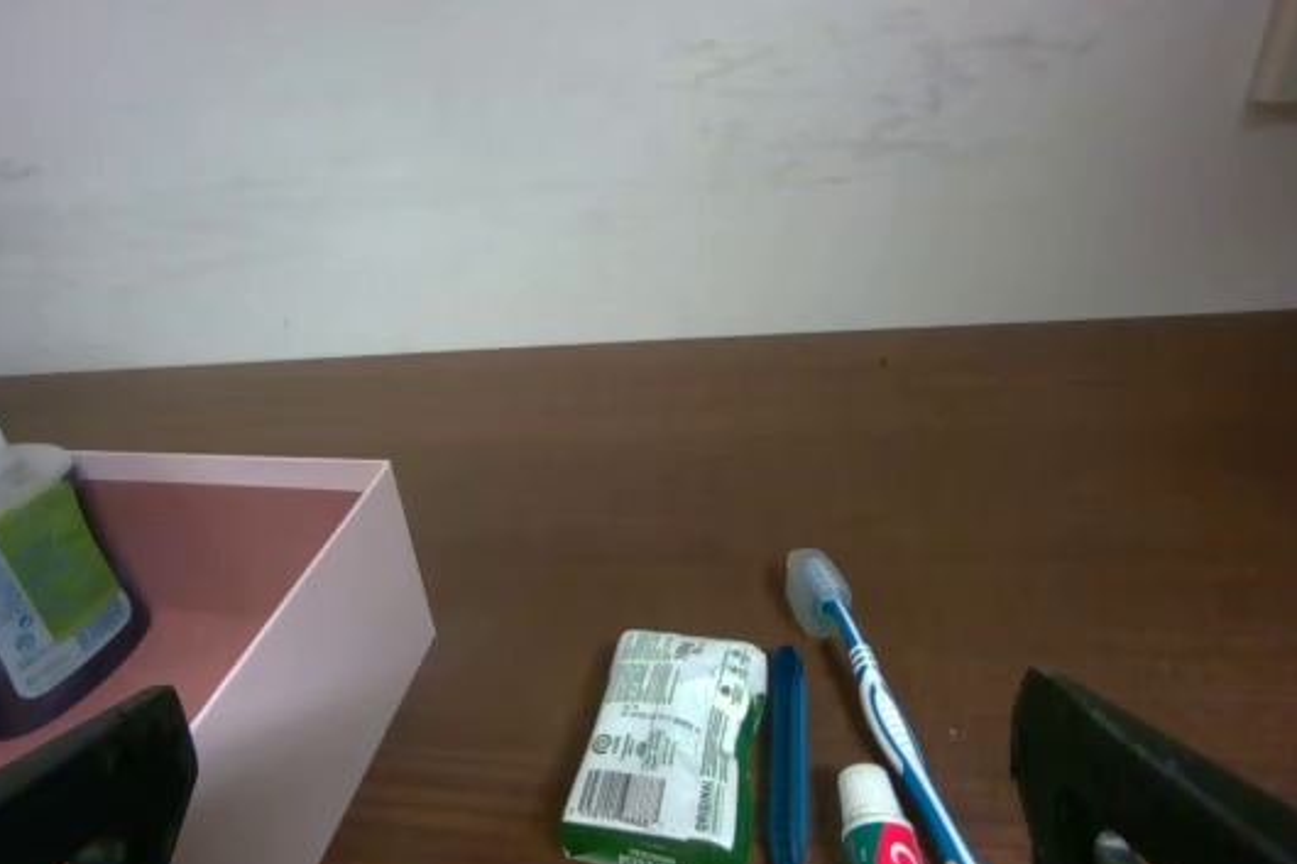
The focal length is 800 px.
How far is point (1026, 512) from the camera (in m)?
0.39
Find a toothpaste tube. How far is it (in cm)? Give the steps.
Location: (879, 823)
Edge pixels: (842, 838), (905, 817)
Apparent span = sqrt((905 - 842)^2 + (838 - 817)^2) = 66 px
Physical span ≈ 1.9 cm
Distance = focal length * physical span / apparent span = 800 * 1.9 / 66 = 23.0 cm
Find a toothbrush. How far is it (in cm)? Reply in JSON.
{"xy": [813, 586], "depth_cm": 32.8}
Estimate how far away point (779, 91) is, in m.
0.52
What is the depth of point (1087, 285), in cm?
56.4
